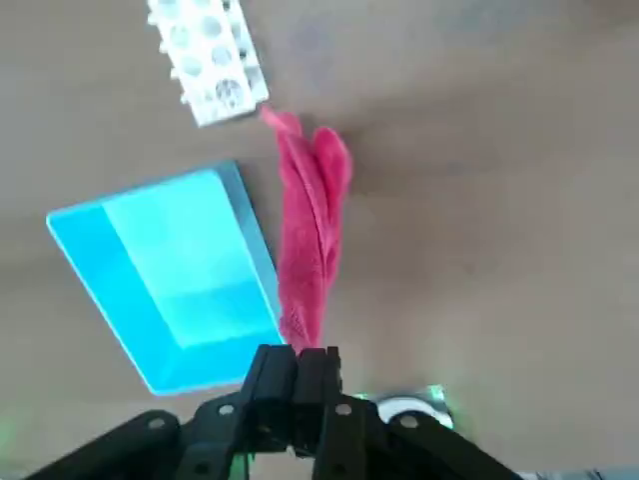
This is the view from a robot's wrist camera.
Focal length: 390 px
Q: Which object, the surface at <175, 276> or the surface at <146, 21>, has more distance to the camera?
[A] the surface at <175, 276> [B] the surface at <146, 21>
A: [A] the surface at <175, 276>
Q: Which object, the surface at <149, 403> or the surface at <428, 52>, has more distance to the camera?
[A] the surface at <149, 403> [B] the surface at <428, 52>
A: [A] the surface at <149, 403>
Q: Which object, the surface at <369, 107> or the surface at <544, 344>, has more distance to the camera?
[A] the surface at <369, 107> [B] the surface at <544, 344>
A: [B] the surface at <544, 344>
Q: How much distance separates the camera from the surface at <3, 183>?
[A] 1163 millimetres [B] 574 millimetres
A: [B] 574 millimetres
